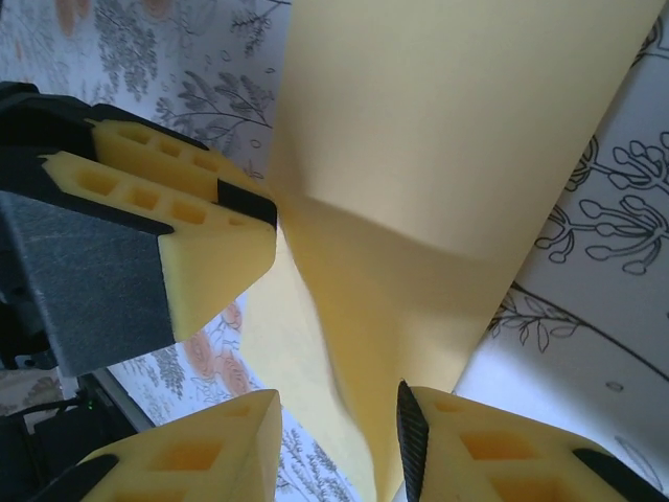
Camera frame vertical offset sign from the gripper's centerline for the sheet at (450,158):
up
